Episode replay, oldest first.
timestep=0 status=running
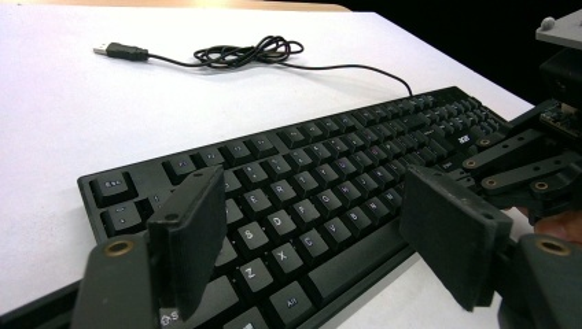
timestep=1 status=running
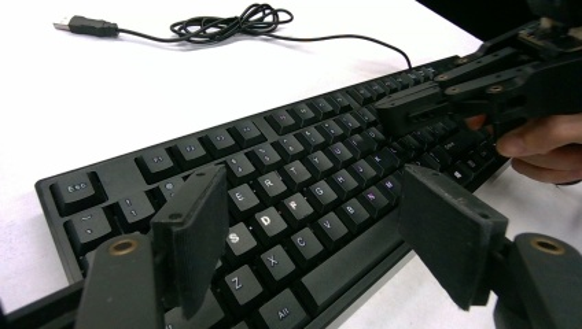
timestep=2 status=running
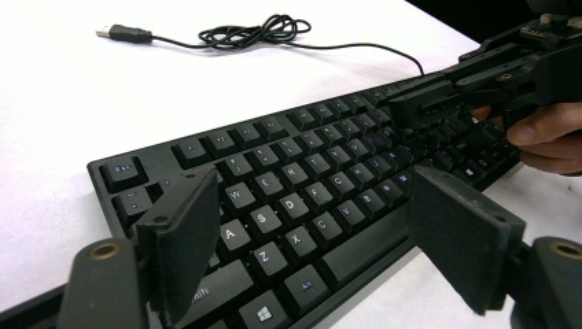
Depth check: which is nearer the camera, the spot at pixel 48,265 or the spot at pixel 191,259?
the spot at pixel 191,259
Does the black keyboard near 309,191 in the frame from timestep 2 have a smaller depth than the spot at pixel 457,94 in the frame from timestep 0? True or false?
true
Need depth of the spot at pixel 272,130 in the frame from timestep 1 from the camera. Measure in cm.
19.5 cm
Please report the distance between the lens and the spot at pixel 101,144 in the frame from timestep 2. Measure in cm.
18.5 cm
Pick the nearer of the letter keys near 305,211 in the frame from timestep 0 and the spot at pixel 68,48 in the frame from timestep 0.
the letter keys near 305,211 in the frame from timestep 0
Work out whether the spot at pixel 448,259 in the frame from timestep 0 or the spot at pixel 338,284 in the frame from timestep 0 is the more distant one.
the spot at pixel 338,284 in the frame from timestep 0
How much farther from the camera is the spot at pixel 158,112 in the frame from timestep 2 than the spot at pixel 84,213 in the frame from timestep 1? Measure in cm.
8.7 cm
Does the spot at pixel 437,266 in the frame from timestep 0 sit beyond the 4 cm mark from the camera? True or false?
true
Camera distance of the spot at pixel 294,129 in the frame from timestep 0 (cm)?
22.5 cm
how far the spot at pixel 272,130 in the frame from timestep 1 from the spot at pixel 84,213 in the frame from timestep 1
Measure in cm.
11.1 cm
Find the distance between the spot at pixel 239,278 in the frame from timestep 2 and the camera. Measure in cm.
13.1 cm
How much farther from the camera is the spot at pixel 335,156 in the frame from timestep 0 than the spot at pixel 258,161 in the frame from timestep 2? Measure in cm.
4.3 cm
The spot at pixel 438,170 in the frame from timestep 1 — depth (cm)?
21.3 cm
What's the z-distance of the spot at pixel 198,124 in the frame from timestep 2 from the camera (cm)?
21.8 cm
